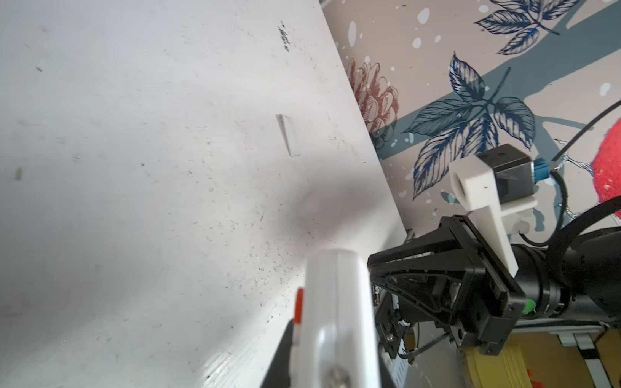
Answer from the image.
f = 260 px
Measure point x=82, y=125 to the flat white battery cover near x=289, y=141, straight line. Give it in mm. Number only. 241
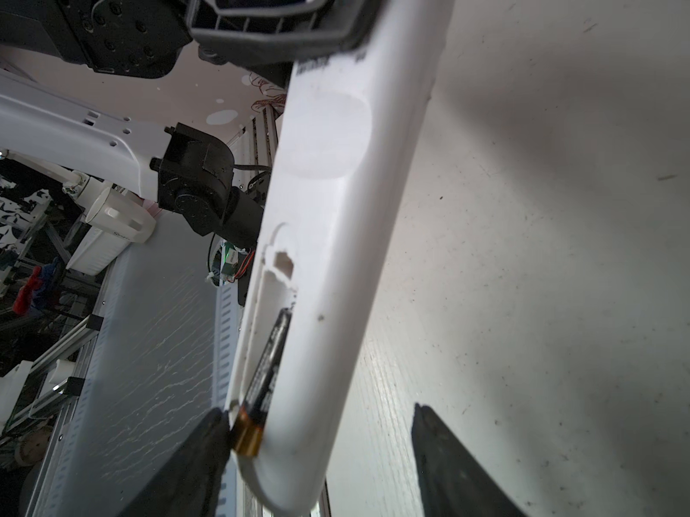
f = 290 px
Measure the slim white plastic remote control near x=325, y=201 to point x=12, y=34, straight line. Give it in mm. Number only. 238
